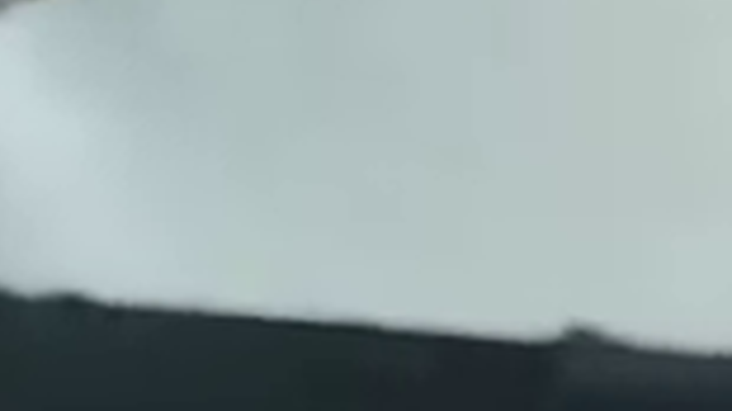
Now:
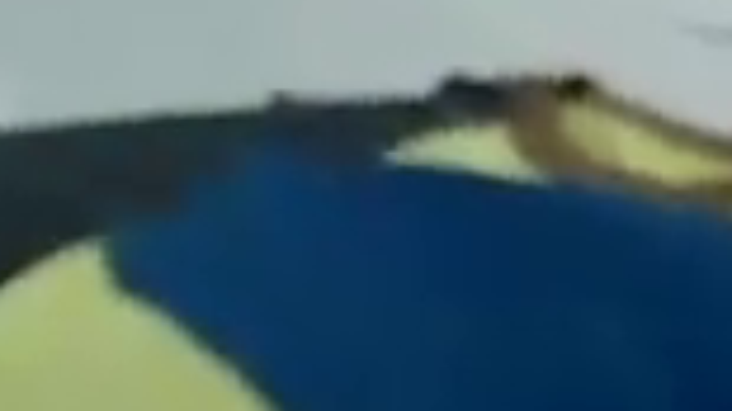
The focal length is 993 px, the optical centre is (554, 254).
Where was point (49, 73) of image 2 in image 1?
[176, 199]
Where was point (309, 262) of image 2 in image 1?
out of view
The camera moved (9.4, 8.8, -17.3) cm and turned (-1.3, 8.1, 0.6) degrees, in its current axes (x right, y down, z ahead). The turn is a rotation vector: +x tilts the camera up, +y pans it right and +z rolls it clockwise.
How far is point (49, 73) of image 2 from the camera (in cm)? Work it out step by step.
Match in image 1: (176, 199)
Lens distortion: too large to triangulate
Depth by eye ≈ 59.4 cm
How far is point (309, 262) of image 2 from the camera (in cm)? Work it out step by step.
Match in image 1: out of view, so can't triangulate
Depth by eye ≈ 31.2 cm
